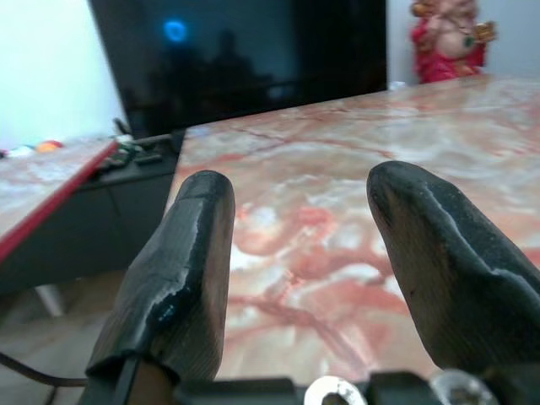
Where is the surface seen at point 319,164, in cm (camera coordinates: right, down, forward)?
(7.3, -5.2, 49.9)

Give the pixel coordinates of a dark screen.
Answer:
(245, 59)

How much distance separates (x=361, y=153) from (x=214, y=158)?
0.25 meters

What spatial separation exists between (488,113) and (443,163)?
0.979ft

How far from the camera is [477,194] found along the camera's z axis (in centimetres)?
34.6

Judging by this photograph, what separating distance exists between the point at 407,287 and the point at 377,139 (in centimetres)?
53.5

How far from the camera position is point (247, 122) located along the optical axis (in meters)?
0.86

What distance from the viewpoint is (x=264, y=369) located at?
0.19m

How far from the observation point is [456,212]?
0.07m

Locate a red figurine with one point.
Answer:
[447, 39]

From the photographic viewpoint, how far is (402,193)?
8.0 centimetres

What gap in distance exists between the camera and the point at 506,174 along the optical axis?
380 millimetres

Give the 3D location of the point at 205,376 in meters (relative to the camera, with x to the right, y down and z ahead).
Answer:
(-0.013, 0.036, 0.068)

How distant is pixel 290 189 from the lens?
0.43 metres

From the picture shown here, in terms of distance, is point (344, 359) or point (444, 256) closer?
point (444, 256)

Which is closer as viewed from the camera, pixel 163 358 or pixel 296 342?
pixel 163 358

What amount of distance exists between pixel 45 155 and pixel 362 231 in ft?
3.04

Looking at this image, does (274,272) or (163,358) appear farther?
(274,272)

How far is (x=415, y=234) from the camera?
0.07 meters
